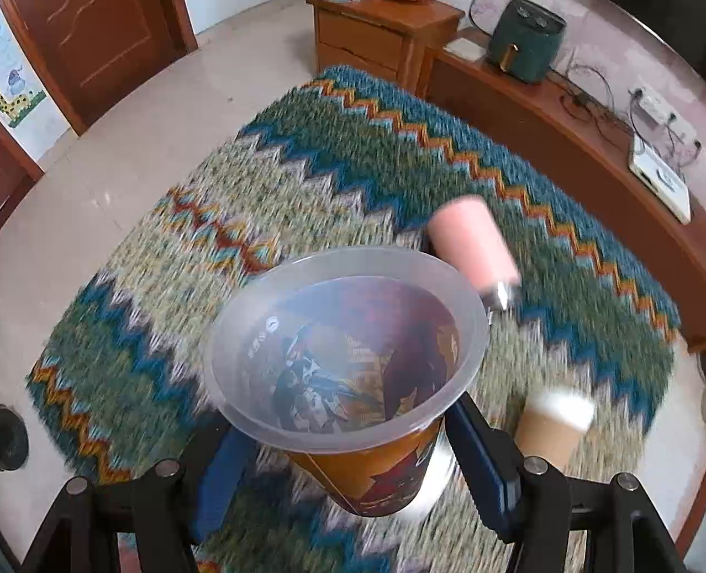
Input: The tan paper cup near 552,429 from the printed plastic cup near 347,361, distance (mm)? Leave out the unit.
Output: 213
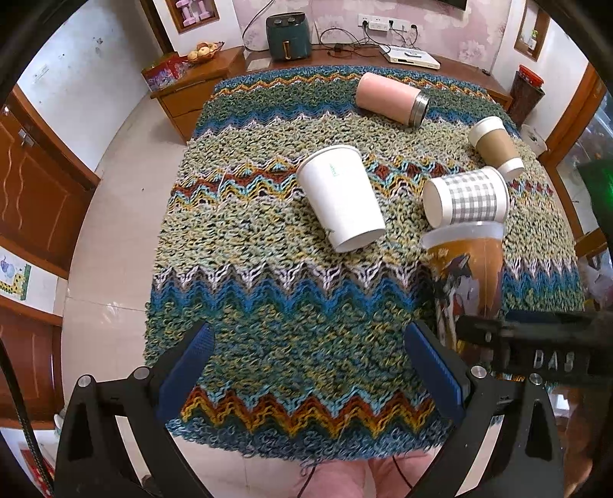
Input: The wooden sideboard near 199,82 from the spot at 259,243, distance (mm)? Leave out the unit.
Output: 1187
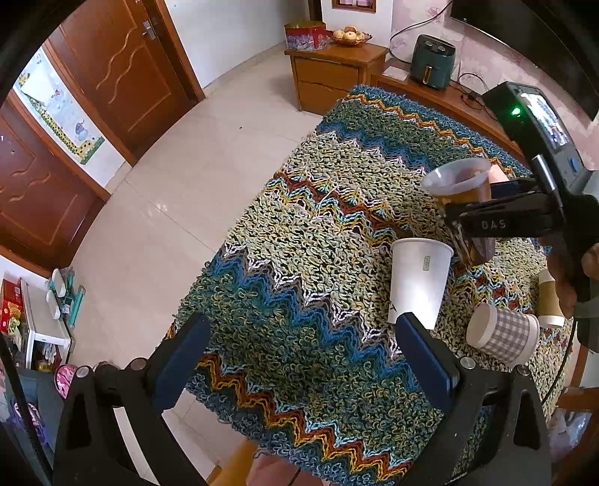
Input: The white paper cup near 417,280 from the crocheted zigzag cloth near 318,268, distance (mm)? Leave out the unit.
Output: 119
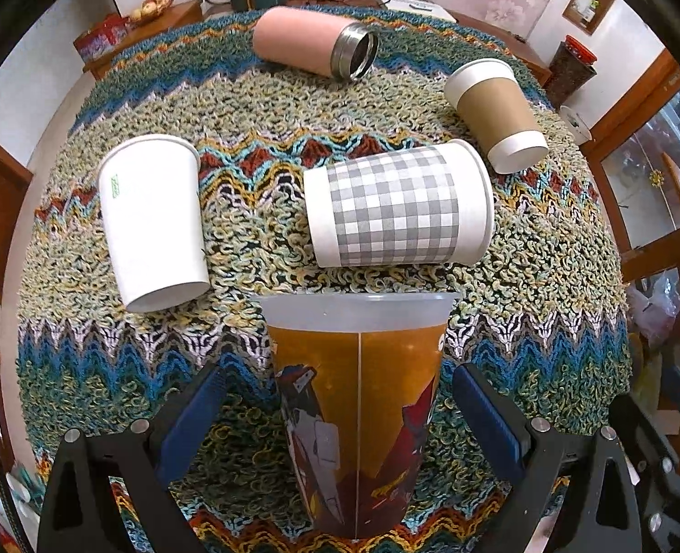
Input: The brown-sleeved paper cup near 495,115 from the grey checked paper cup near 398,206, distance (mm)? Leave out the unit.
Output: 135
